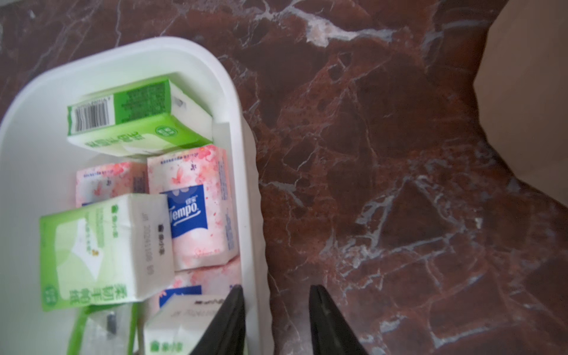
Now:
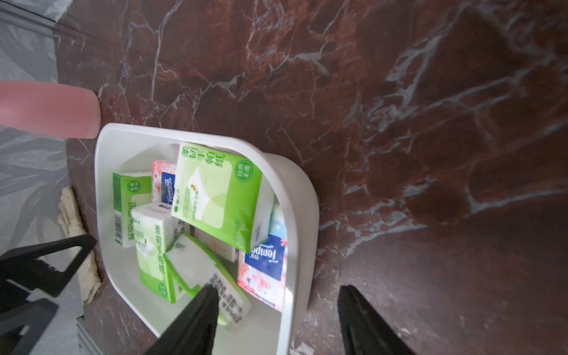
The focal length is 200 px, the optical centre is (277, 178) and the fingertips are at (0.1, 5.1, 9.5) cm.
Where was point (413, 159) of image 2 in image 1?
[384, 297]
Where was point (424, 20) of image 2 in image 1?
[380, 181]
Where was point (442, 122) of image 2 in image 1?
[403, 266]
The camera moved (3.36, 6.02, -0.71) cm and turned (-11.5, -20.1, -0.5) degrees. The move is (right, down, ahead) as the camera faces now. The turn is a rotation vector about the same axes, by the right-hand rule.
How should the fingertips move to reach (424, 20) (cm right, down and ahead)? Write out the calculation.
Match in image 1: (380, 181)
Lens distortion: small, but non-square pixels can throw off triangulation
Estimated depth ≈ 11.1 cm
Right of the camera ≈ 8.2 cm
Down from the camera ≈ -8.2 cm
From the fingertips = (right, down, depth) − fingertips = (8.2, -8.2, 11.1) − (0.1, 5.1, 9.5) = (8.1, -13.3, 1.6) cm
Would the fingertips close on that exact spot? no
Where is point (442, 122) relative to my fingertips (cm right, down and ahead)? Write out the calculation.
Match in image 1: (403, 266)
Lens distortion: small
With the camera's turn undone = (403, 266) rotated by (11.5, 20.1, 0.5) degrees = (516, 245)
Parallax in y = 245 − 122 = 123 px
Pixels from centre = 245 − 178 = 67 px
Depth = (focal length × move down − pixels from centre × move ahead) / parallax = (200 × 6.02 − 67 × (-0.71)) / 123 = (1204 − (-47.57)) / 123 = 1251.57 / 123 = 10.2 cm
Right of the camera ≈ 8.5 cm
Down from the camera ≈ -2.7 cm
From the fingertips = (right, down, depth) − fingertips = (8.5, -2.7, 10.2) − (0.1, 5.1, 9.5) = (8.4, -7.8, 0.7) cm
Would the fingertips close on that exact spot? no
